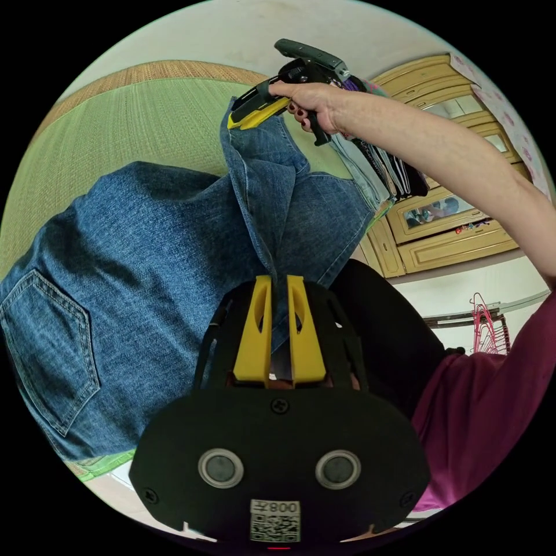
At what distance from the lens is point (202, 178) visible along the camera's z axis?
0.24 m

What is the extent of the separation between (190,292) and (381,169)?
4.999ft

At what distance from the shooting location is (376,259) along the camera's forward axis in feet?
6.89

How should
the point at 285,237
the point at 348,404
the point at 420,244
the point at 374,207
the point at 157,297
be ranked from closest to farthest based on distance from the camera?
1. the point at 348,404
2. the point at 157,297
3. the point at 285,237
4. the point at 374,207
5. the point at 420,244

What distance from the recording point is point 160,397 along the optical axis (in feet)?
0.62

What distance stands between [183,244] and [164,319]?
0.405 feet

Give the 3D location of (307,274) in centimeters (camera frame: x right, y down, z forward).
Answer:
(6.6, -2.3, 39.9)

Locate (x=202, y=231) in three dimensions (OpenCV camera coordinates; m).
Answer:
(-0.113, -0.074, 0.213)

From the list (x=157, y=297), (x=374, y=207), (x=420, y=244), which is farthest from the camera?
(x=420, y=244)

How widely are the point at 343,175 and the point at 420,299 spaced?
2.51 metres

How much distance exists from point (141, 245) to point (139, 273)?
44 mm

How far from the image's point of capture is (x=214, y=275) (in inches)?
9.39

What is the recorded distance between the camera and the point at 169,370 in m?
0.21

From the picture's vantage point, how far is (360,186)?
80.3cm

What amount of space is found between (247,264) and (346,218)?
49.7 centimetres

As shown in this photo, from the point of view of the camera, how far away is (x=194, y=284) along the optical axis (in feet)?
0.72

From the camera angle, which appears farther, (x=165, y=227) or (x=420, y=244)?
(x=420, y=244)

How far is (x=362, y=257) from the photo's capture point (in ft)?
6.96

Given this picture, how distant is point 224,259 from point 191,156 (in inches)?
12.91

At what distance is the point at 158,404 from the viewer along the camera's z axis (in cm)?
18.3

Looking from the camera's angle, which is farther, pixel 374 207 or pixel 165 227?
pixel 374 207

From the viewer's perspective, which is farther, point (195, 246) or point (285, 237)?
point (285, 237)

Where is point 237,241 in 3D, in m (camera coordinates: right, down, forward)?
(-0.077, -0.072, 0.272)
